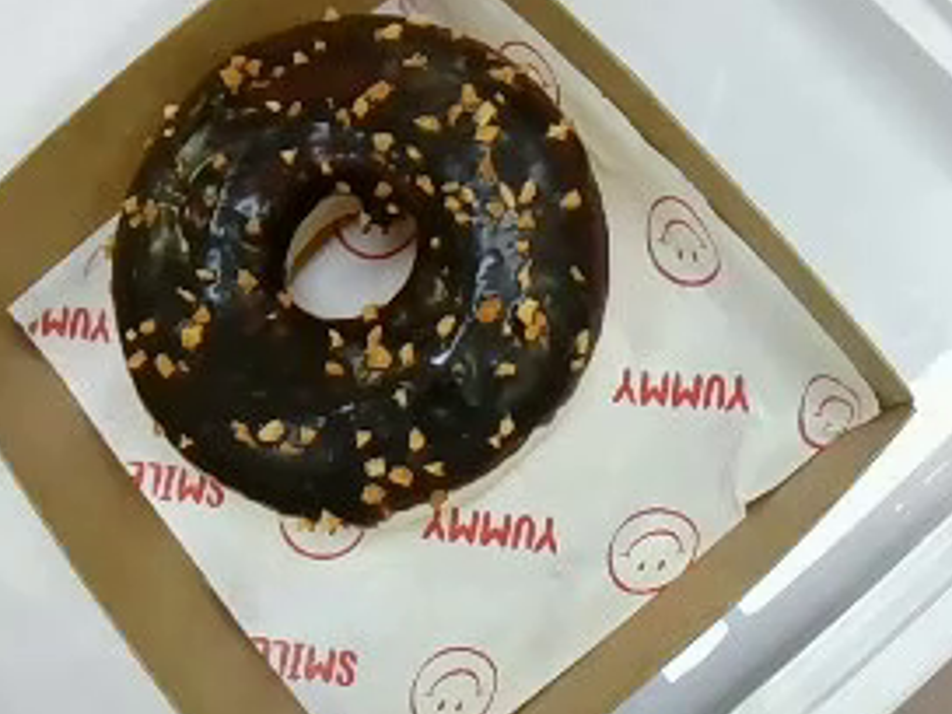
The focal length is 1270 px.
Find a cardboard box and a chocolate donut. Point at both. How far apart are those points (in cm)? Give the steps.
Cardboard box: pixel (61, 194), depth ≈ 24.5 cm
Chocolate donut: pixel (362, 414), depth ≈ 21.2 cm
Gap across the image ≈ 7.5 cm
Depth gap = 24.5 - 21.2 = 3.3 cm
Total distance = √(gap across the image² + depth gap²) = √(7.5² + 3.3²) = 8.2 cm
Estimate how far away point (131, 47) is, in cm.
26.7
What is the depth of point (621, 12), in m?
0.25
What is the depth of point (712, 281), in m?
0.23
